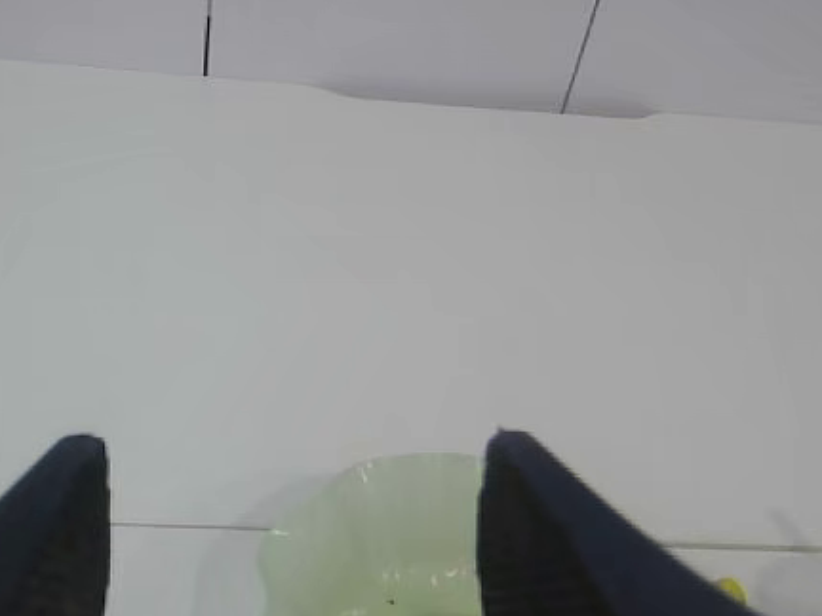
| the plate at (324, 559) offset left or right | Right: 0.019 m |
| the plate at (324, 559) camera range | 0.467 m |
